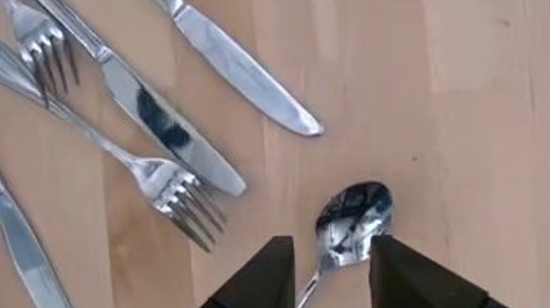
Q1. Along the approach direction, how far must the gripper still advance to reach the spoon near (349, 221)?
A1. Approximately 143 millimetres.

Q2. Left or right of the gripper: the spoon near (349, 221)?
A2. Right.

